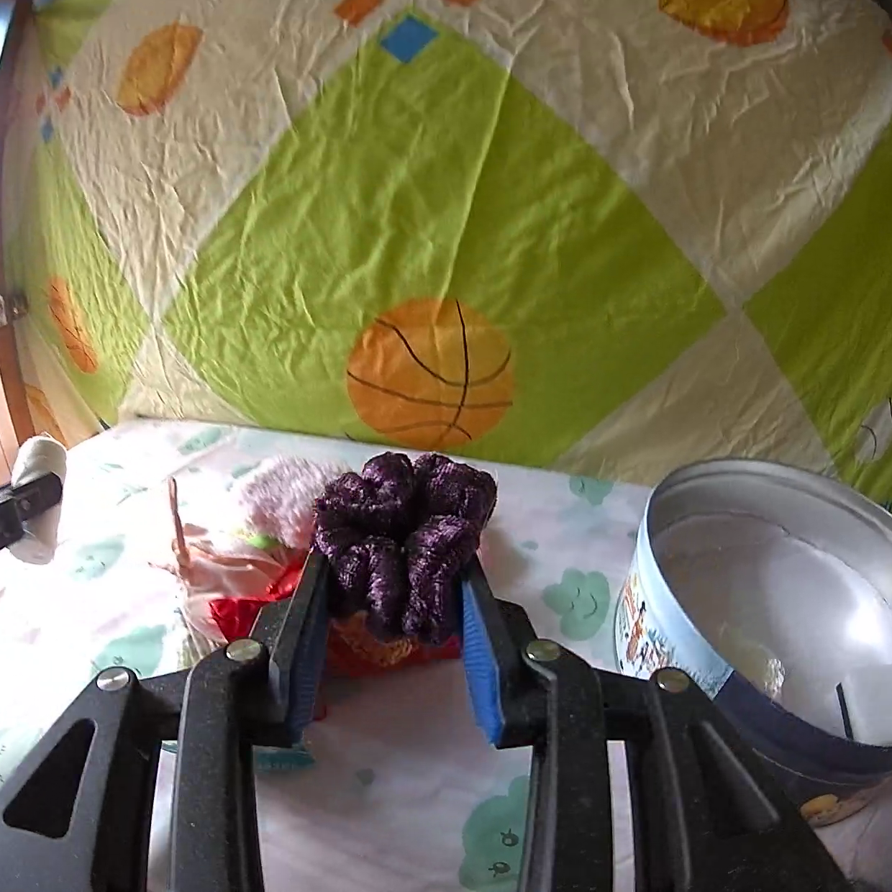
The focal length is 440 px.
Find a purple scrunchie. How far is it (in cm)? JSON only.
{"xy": [398, 526], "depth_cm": 12.1}
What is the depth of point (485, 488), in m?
0.13
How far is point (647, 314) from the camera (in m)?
0.28
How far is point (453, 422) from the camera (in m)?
0.39
